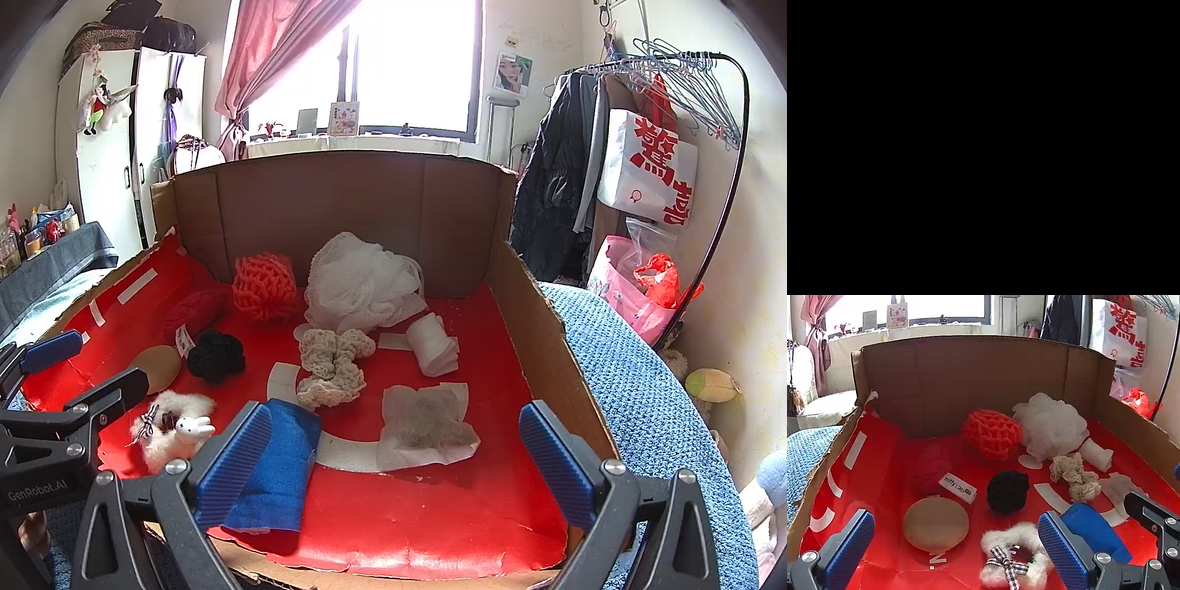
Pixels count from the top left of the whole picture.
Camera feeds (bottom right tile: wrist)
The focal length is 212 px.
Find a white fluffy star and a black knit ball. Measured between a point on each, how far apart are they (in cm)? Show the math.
White fluffy star: at (1013, 555), depth: about 13.0 cm
Black knit ball: at (1007, 491), depth: about 16.6 cm
Offset across the image: about 4.0 cm
Depth offset = 16.6 - 13.0 = 3.6 cm
Distance = sqrt(offset across the image^2 + depth offset^2) = sqrt(4.0^2 + 3.6^2) = 5.4 cm
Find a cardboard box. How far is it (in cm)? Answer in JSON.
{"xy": [977, 379], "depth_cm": 25.7}
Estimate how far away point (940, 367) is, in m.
0.24
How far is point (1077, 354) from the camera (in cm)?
24.6
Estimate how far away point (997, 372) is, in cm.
25.4
